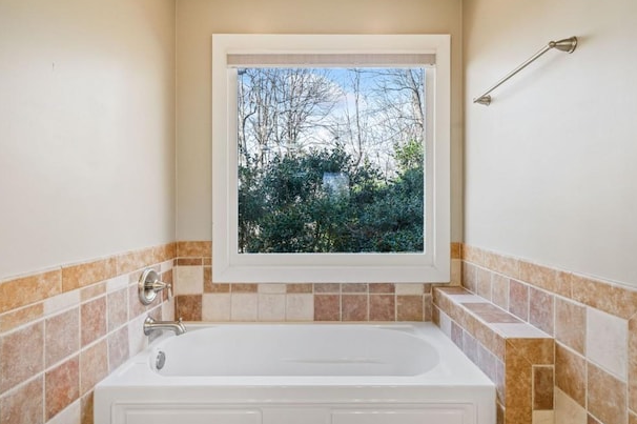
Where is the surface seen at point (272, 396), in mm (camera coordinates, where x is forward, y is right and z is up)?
(1433, -167, -671)

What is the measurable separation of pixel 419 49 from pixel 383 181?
77 centimetres

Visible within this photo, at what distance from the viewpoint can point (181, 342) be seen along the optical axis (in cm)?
205

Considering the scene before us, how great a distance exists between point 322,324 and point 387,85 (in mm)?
1433

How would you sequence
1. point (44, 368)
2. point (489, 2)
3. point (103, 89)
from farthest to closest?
1. point (489, 2)
2. point (103, 89)
3. point (44, 368)

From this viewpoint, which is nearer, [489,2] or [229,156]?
[489,2]

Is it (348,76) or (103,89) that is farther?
(348,76)

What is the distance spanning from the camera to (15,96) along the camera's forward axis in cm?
105

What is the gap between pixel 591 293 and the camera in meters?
1.17

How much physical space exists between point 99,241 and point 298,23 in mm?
1557

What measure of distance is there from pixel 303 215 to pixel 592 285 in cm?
147

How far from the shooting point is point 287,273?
2244mm

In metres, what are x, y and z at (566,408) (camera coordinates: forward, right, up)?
(1.27, 0.80, -0.63)

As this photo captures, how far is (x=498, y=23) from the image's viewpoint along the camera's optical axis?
5.87ft

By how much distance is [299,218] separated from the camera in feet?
7.59

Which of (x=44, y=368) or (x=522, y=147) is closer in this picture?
(x=44, y=368)

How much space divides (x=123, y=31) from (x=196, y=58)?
1.97 ft

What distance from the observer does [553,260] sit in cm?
136

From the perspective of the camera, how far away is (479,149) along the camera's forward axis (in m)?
1.99

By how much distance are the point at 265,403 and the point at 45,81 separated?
4.22 ft

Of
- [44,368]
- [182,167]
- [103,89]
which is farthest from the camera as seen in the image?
[182,167]

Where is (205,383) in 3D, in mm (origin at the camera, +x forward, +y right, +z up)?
(1444, -417, -632)

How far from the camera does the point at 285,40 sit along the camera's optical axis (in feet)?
7.19
